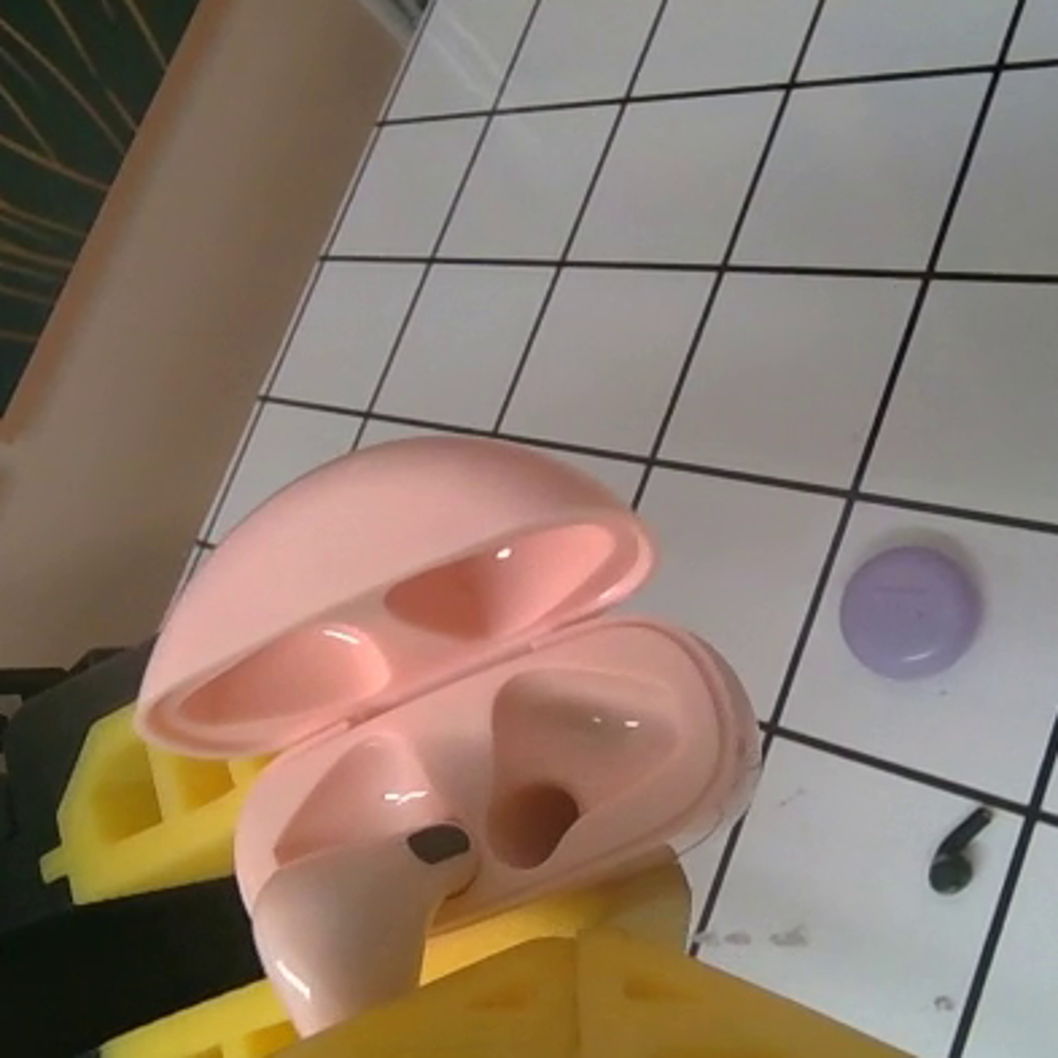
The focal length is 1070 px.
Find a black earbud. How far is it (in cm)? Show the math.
Location: (948, 873)
Opposite edges: (943, 895), (970, 813)
Size in the image = sqrt((970 - 943)^2 + (895 - 813)^2) = 86 px
Actual size ≈ 3.0 cm
Distance = focal length * actual size / size in the image = 1070 * 3.0 / 86 = 37.3 cm
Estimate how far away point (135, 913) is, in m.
0.116
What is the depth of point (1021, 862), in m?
0.354
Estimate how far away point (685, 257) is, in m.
0.518
